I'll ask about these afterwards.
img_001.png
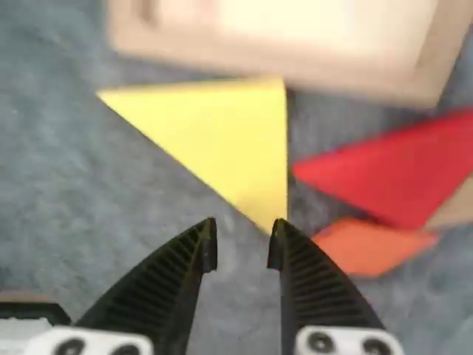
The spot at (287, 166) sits 152 millimetres from the camera.
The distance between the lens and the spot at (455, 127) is 136 millimetres.
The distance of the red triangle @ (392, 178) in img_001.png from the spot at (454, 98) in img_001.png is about 44 millimetres.
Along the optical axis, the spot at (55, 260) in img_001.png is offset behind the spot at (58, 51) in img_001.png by 35 millimetres.
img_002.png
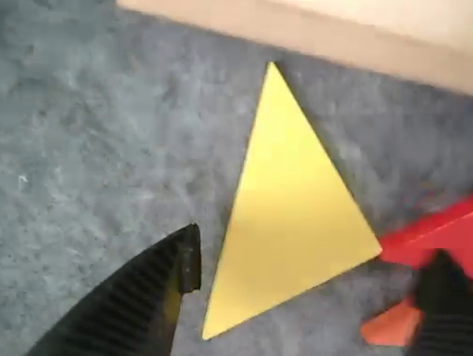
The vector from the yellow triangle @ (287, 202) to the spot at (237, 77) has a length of 44 millimetres.
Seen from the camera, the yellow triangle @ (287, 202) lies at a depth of 140 millimetres.
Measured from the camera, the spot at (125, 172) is 135 millimetres away.
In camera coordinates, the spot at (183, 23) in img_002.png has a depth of 119 millimetres.
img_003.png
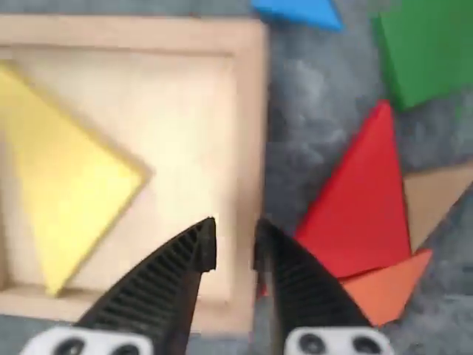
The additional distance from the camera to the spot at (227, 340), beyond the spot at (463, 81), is 32 millimetres.
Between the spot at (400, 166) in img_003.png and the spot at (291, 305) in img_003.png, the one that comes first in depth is the spot at (291, 305) in img_003.png.
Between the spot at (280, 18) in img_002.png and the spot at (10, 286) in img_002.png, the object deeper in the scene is the spot at (10, 286) in img_002.png.
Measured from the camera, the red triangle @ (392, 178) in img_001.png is 145 millimetres away.
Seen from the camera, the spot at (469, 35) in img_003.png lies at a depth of 136 millimetres.
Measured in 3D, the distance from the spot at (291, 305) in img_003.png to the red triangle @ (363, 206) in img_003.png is 82 millimetres.
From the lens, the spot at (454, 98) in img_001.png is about 146 millimetres away.
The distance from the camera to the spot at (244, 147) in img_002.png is 134 millimetres.
